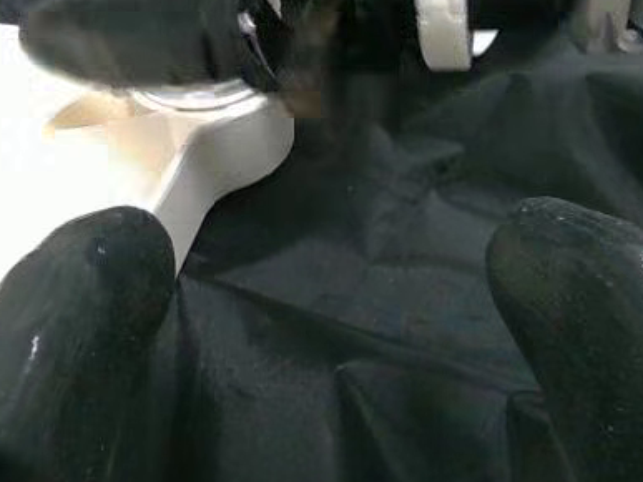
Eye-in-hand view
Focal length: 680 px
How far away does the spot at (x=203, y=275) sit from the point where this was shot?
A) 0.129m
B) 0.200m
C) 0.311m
B) 0.200m
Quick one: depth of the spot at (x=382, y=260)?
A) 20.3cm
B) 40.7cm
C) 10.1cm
A) 20.3cm
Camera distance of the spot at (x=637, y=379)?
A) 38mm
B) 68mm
B) 68mm
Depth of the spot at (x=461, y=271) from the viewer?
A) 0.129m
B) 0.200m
B) 0.200m
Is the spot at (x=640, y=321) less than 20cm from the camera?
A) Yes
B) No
A) Yes
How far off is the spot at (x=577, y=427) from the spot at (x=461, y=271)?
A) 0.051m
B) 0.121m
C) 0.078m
B) 0.121m
